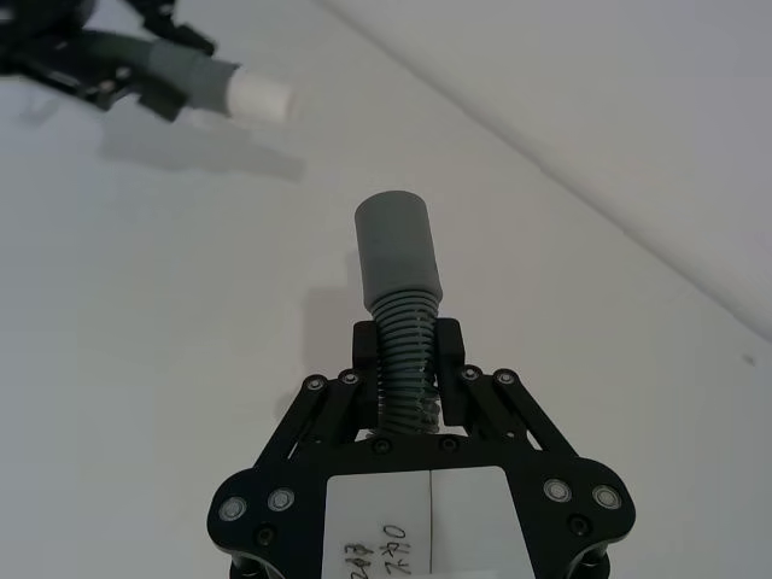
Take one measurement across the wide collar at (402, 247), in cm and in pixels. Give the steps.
Real size ≈ 2.7 cm
Edges: (359, 253), (432, 244)
Size in the image = √((432 - 359)² + (253 - 244)²) = 74 px
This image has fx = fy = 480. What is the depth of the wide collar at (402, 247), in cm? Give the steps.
Distance from the camera = focal length × real size / size in the image = 480 × 2.7 / 74 = 17.5 cm
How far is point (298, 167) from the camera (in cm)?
31.7
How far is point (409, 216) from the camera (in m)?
0.172
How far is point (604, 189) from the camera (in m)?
0.340
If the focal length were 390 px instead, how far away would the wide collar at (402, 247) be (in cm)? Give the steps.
Distance from the camera = focal length × real size / size in the image = 390 × 2.7 / 74 = 14.2 cm
